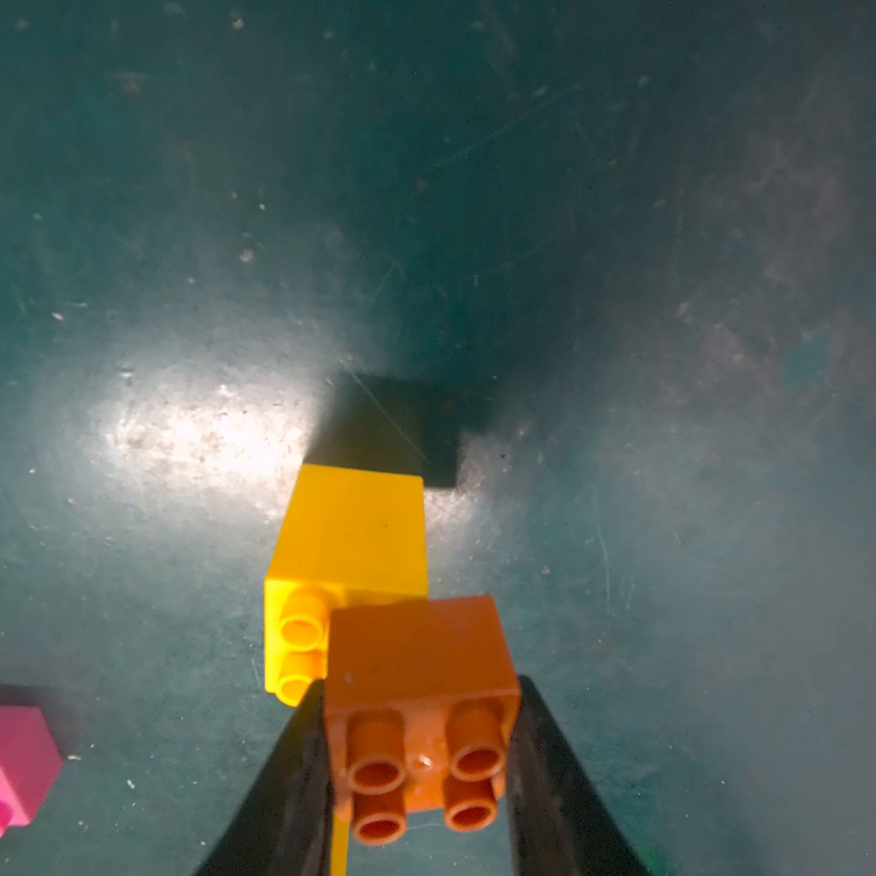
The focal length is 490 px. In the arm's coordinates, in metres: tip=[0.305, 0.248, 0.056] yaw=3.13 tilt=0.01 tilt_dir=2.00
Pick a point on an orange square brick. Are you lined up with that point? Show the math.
Orange square brick: at (423, 695)
Where the gripper would land: (406, 712)
Gap right in the picture ≈ 0.002 m
Gap up in the picture ≈ 0.024 m
Picture right, in the arm's axes = (cos(yaw), sin(yaw)) = (cos(3.13), sin(3.13)) = (-1.000, 0.012)
Picture up, in the arm's axes = (-sin(yaw), cos(yaw)) = (-0.012, -1.000)
Move = gap right · picture right + gap up · picture up = 0.002 · (-1.000, 0.012) + 0.024 · (-0.012, -1.000) = (-0.002, -0.024) m
Goal = tip + move = (0.305, 0.248) + (-0.002, -0.024) = (0.303, 0.224) m
Length of the move = √((-0.002)² + (-0.024)²) = 0.024 m
Lined up (within 0.02 m)? 0.024 ≥ 0.02, so no
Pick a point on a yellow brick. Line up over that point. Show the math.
Yellow brick: at (350, 552)
Where the gripper would land: (406, 712)
Gap right in the picture ≈ -0.012 m
Gap up in the picture ≈ 0.022 m
Picture right, in the arm's axes = (cos(yaw), sin(yaw)) = (cos(3.13), sin(3.13)) = (-1.000, 0.012)
Picture up, in the arm's axes = (-sin(yaw), cos(yaw)) = (-0.012, -1.000)
Move = gap right · picture right + gap up · picture up = -0.012 · (-1.000, 0.012) + 0.022 · (-0.012, -1.000) = (0.012, -0.022) m
Goal = tip + move = (0.305, 0.248) + (0.012, -0.022) = (0.317, 0.226) m
Length of the move = √(0.012² + (-0.022)²) = 0.025 m
Lined up already (within 0.02 m)? 0.025 ≥ 0.02, so no
